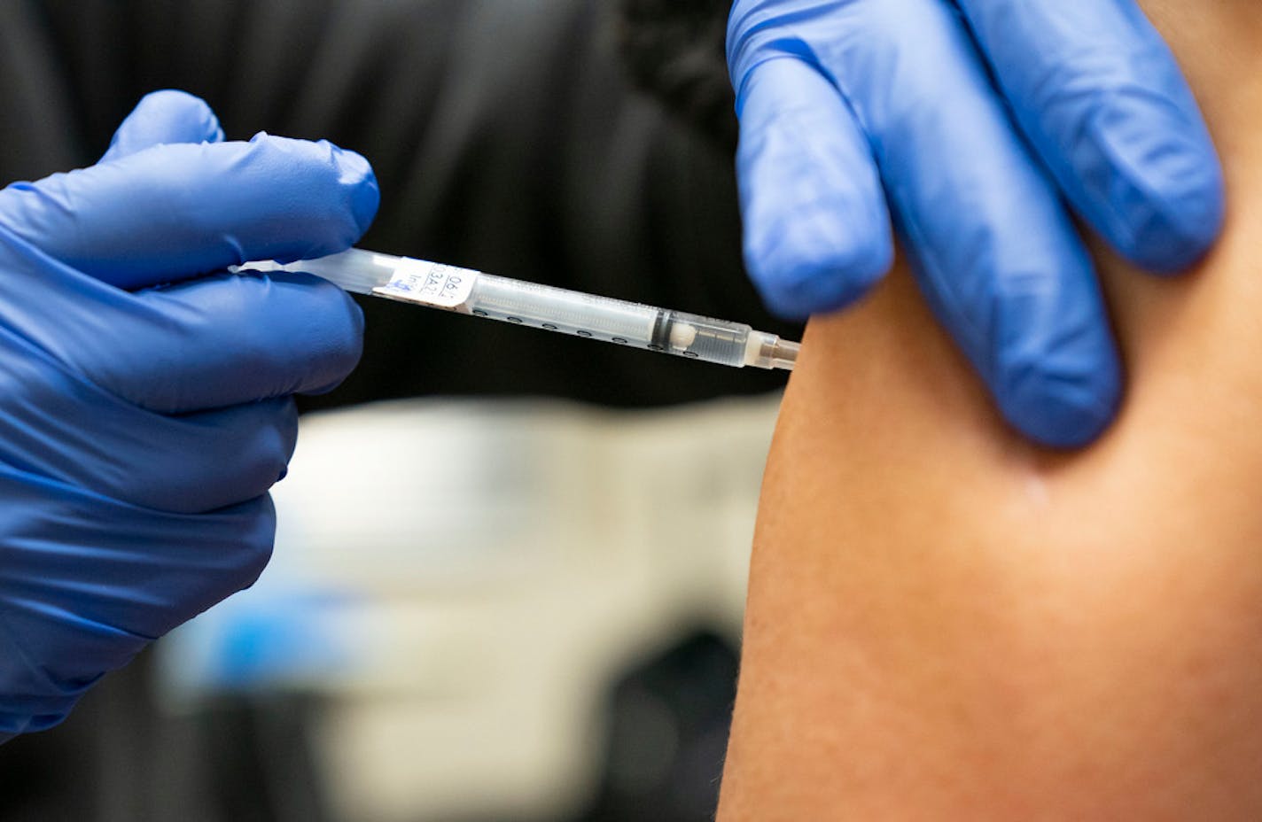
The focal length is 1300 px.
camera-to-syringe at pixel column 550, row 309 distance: 18.4cm.
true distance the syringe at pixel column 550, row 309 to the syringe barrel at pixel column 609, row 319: 0.8cm.
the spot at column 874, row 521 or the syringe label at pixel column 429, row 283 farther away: The syringe label at pixel column 429, row 283.
